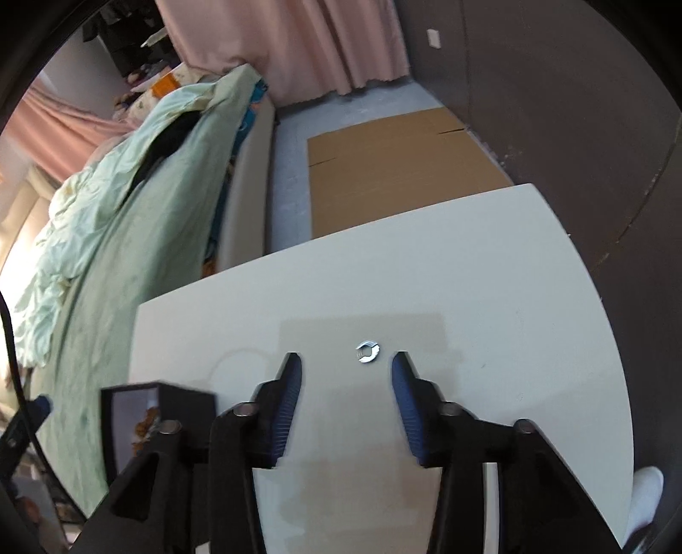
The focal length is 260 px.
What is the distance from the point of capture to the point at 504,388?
0.418 feet

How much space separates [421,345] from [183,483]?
0.465 ft

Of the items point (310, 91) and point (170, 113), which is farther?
point (310, 91)

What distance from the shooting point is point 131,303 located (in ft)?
0.90

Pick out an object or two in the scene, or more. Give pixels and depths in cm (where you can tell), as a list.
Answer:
- small silver ring (367, 352)
- white table (469, 277): 16.1 cm
- box (157, 409)

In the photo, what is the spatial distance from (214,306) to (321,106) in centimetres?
150.5

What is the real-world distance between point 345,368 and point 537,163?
0.76m

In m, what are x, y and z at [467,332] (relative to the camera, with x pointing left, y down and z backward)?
(-0.075, 0.024, -0.148)

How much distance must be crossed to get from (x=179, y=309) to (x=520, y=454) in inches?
11.09

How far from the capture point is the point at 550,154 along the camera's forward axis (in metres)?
0.44

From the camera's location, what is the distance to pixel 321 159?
98.7 centimetres

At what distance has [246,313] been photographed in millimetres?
202

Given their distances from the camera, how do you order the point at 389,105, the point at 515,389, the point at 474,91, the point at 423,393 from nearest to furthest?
the point at 423,393 → the point at 515,389 → the point at 474,91 → the point at 389,105

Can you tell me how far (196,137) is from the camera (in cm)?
48.7

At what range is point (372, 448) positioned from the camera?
0.448ft

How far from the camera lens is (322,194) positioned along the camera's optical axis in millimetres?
889

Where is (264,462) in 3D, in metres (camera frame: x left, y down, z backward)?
(0.023, 0.049, -0.062)

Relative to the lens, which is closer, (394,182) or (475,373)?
(475,373)
